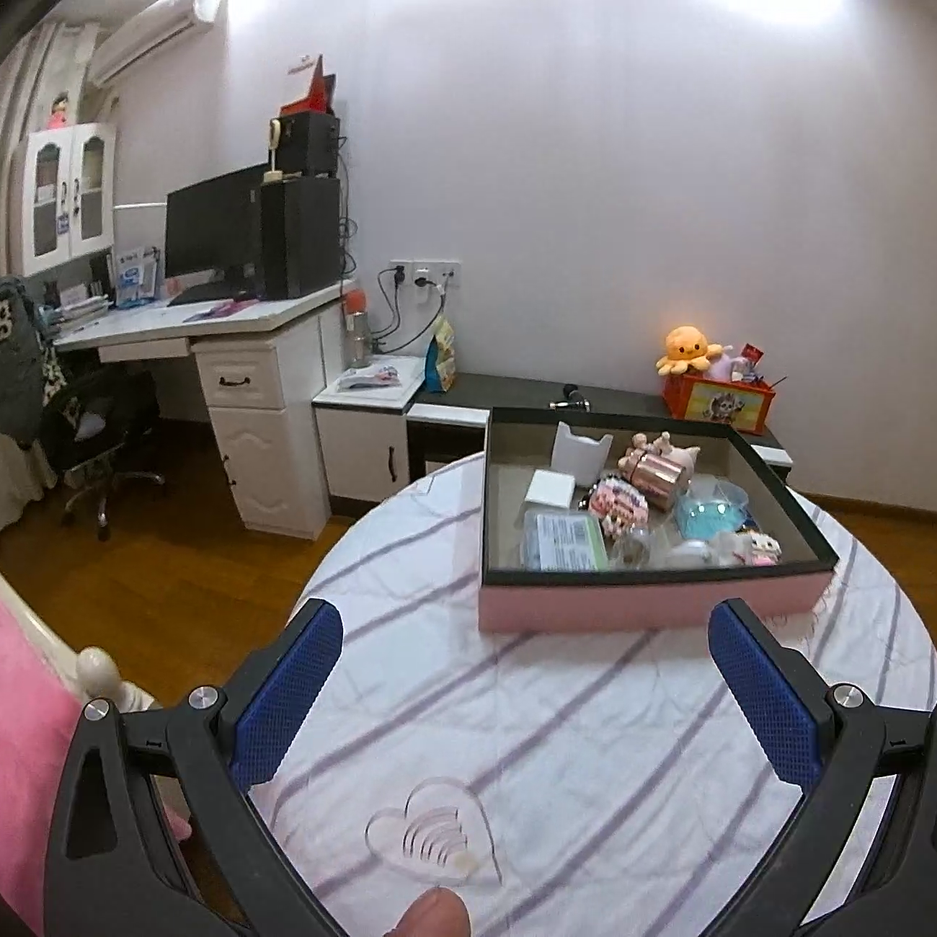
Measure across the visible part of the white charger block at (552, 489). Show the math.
Actual size ≈ 3.9 cm
Endpoints: (529, 485), (573, 493)
Apparent size = √((573 - 529)² + (493 - 485)²) = 45 px
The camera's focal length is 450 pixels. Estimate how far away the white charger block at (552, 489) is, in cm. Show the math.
Depth = focal length · actual size / apparent size = 450 · 3.9 / 45 = 39.0 cm
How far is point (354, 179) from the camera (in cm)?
116.8
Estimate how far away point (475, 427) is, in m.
1.222
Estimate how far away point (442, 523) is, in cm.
37.7
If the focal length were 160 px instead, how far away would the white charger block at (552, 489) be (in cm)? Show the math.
Depth = focal length · actual size / apparent size = 160 · 3.9 / 45 = 13.9 cm
